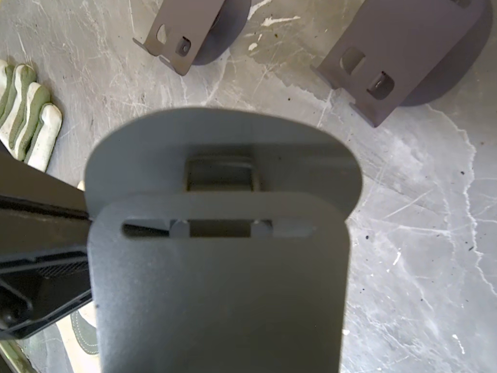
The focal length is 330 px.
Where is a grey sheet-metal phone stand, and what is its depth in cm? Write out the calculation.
Position in the image: (412, 42)
Endpoints: (361, 4), (458, 81)
Span in pixels = sqrt((458 - 361)**2 + (81 - 4)**2) = 124 px
True span ~ 7.7 cm
Depth = focal length * true span / span in pixels = 330 * 7.7 / 124 = 20.5 cm
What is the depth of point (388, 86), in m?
0.216
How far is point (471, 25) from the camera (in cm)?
18.8
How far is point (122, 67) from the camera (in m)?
0.331
